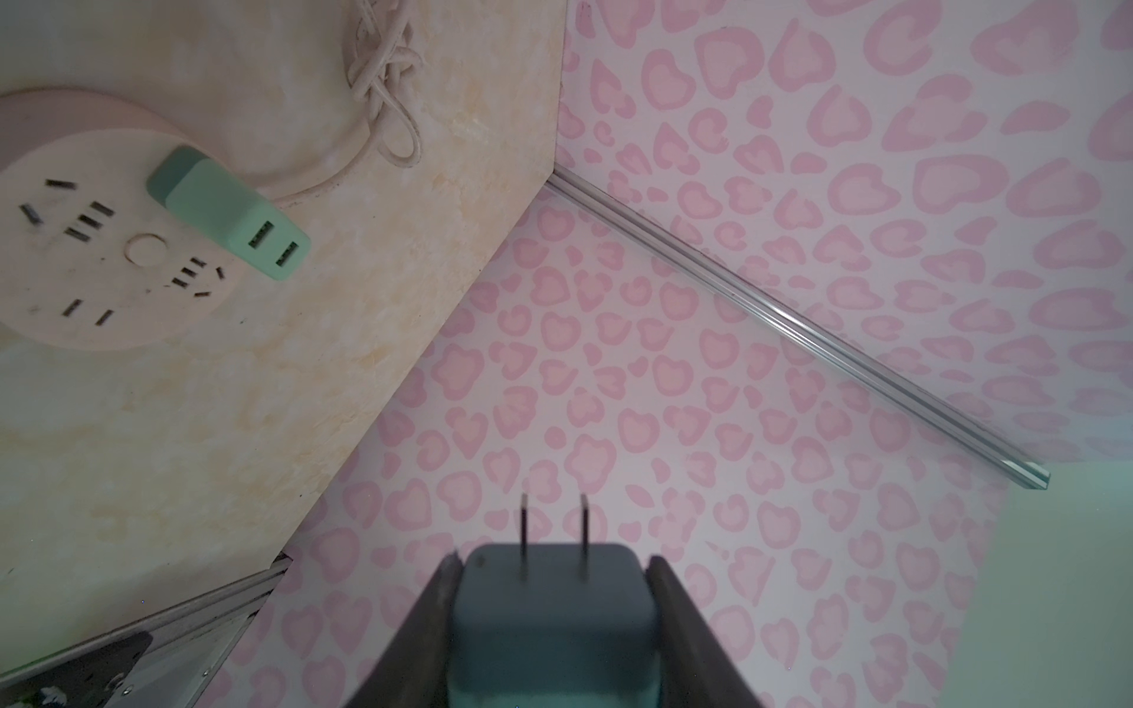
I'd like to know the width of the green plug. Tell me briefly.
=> Looks like 1.0 inches.
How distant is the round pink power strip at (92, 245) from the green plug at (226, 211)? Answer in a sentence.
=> I'd say 2.2 inches.
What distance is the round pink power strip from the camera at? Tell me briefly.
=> 6.3 inches or so.
